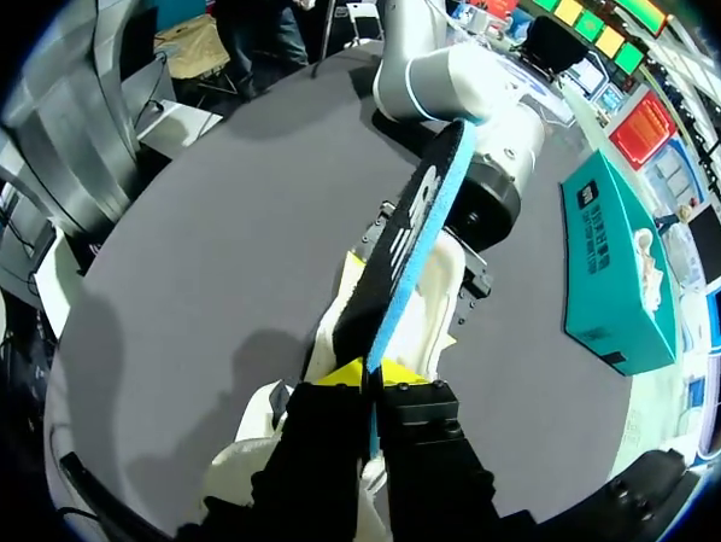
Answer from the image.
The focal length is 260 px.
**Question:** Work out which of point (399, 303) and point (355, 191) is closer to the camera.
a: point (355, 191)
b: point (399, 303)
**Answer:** b

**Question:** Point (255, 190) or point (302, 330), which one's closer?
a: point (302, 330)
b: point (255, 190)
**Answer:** a

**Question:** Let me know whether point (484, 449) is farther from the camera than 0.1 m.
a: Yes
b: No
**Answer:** a

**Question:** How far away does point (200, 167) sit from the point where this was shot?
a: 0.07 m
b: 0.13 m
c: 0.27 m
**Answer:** c

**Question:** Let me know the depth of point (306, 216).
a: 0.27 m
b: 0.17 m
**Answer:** a

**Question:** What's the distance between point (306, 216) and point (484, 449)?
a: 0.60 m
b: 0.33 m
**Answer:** b

